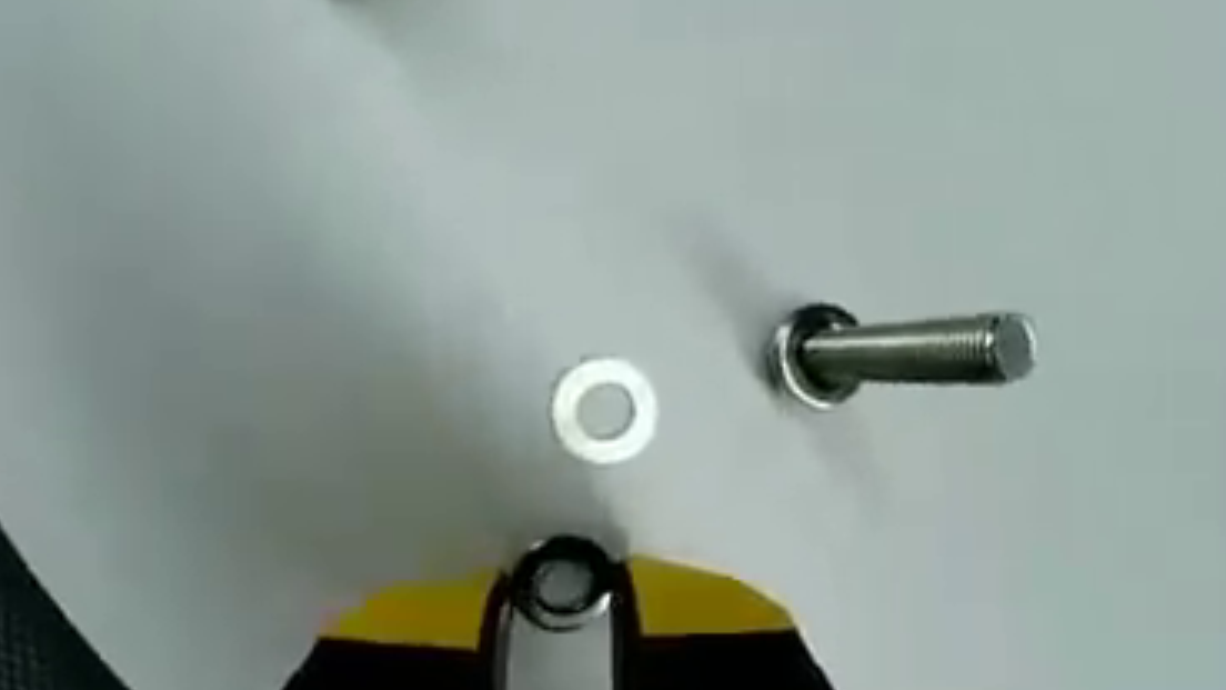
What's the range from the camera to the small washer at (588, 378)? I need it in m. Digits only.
0.128
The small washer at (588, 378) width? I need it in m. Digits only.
0.019
